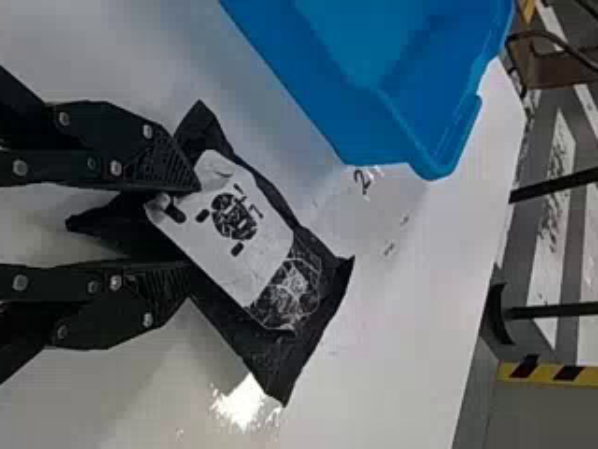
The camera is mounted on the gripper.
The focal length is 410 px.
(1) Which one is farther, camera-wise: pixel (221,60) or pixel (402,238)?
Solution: pixel (402,238)
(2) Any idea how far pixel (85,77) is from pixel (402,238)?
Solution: 0.227 meters
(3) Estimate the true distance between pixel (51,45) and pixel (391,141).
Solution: 0.177 meters
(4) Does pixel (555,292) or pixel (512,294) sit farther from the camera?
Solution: pixel (555,292)
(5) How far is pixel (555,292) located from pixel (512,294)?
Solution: 0.574 meters
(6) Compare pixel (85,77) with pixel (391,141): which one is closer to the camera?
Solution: pixel (85,77)
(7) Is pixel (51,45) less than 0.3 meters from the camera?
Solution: yes
